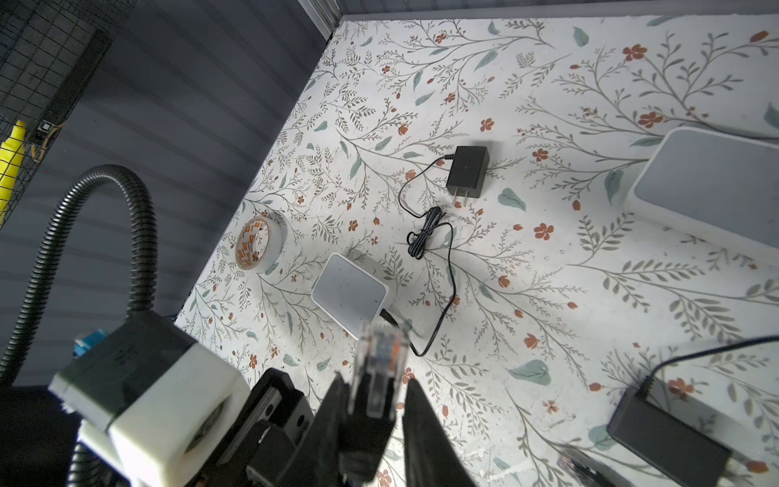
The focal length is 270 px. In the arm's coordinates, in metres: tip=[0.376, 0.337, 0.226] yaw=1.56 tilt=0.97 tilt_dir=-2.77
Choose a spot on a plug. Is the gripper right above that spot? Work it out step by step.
Plug: pixel (472, 156)
Going straight down, the gripper lands at: (372, 393)
Error right in the picture ≈ 0.030 m
Error up in the picture ≈ 0.207 m
Picture right, in the arm's axes = (cos(yaw), sin(yaw)) = (cos(1.56), sin(1.56)) = (0.011, 1.000)
Picture up, in the arm's axes = (-sin(yaw), cos(yaw)) = (-1.000, 0.011)
Move = error right × picture right + error up × picture up = 0.030 × (0.011, 1.000) + 0.207 × (-1.000, 0.011) = (-0.207, 0.032) m
Goal = tip + move = (0.376, 0.337) + (-0.207, 0.032) = (0.169, 0.369) m
Distance to move = √((-0.207)² + 0.032²) = 0.209 m
Lined up (within 0.02 m)? 0.209 ≥ 0.02, so no
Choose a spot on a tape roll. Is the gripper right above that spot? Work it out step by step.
Tape roll: pixel (261, 251)
Going straight down, the gripper lands at: (372, 393)
Error right in the picture ≈ -0.343 m
Error up in the picture ≈ 0.182 m
Picture right, in the arm's axes = (cos(yaw), sin(yaw)) = (cos(1.56), sin(1.56)) = (0.011, 1.000)
Picture up, in the arm's axes = (-sin(yaw), cos(yaw)) = (-1.000, 0.011)
Move = error right × picture right + error up × picture up = -0.343 × (0.011, 1.000) + 0.182 × (-1.000, 0.011) = (-0.186, -0.341) m
Goal = tip + move = (0.376, 0.337) + (-0.186, -0.341) = (0.190, -0.004) m
Distance to move = √((-0.186)² + (-0.341)²) = 0.388 m
Lined up (within 0.02 m)? 0.388 ≥ 0.02, so no
